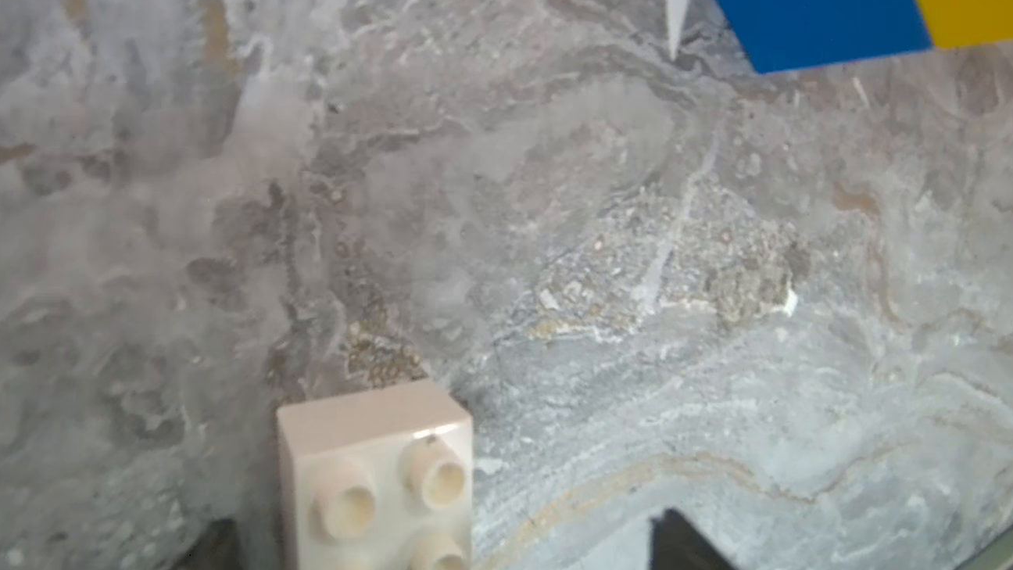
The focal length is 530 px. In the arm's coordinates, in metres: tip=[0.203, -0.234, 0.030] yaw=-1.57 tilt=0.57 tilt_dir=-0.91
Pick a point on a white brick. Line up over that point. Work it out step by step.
White brick: pixel (380, 536)
Going straight down, the gripper lands at: (446, 533)
Error right in the picture ≈ -0.011 m
Error up in the picture ≈ 0.001 m
Picture right, in the arm's axes = (cos(yaw), sin(yaw)) = (cos(-1.57), sin(-1.57)) = (0.001, -1.000)
Picture up, in the arm's axes = (-sin(yaw), cos(yaw)) = (1.000, 0.001)
Move = error right × picture right + error up × picture up = -0.011 × (0.001, -1.000) + 0.001 × (1.000, 0.001) = (0.001, 0.011) m
New position = tip + move = (0.203, -0.234) + (0.001, 0.011) = (0.204, -0.223) m
Distance to move = √(0.001² + 0.011²) = 0.011 m
Lined up before moving (within 0.02 m)? 0.011 < 0.02, so yes
